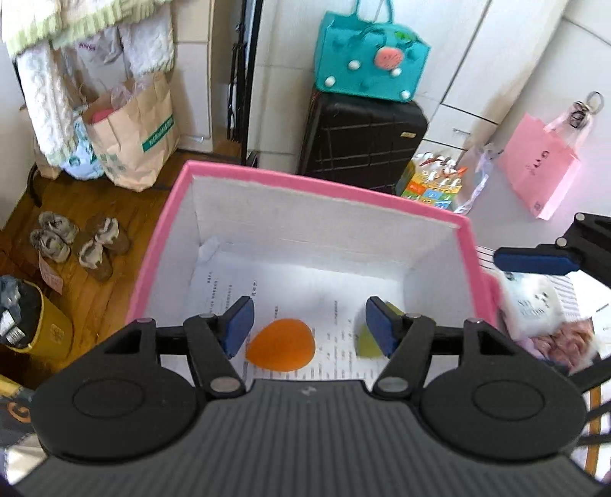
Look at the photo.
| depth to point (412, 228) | 0.203 metres |
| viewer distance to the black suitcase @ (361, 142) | 0.795 metres |
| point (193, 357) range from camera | 0.071 metres |
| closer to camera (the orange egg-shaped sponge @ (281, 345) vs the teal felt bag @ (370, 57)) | the orange egg-shaped sponge |
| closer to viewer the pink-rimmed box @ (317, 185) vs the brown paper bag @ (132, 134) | the pink-rimmed box |
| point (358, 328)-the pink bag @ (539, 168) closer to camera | point (358, 328) |
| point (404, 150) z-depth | 0.839 metres |
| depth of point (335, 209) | 0.193 metres |
